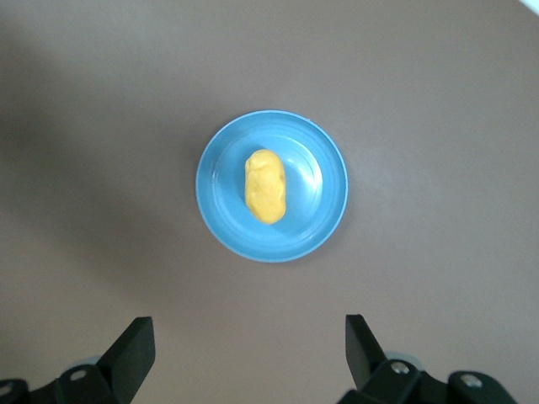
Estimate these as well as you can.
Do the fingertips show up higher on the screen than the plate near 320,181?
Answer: No.
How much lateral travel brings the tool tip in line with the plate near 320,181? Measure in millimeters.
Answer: Approximately 77 millimeters to the right.
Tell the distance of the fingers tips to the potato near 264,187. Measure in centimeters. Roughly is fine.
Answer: 24 centimeters.
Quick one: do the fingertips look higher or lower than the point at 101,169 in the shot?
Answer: In the shot, the fingertips appear lower than the point at 101,169.
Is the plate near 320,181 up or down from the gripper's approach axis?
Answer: The gripper should go up.
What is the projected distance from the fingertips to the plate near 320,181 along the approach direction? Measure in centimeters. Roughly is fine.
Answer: Looks like 27 centimeters.
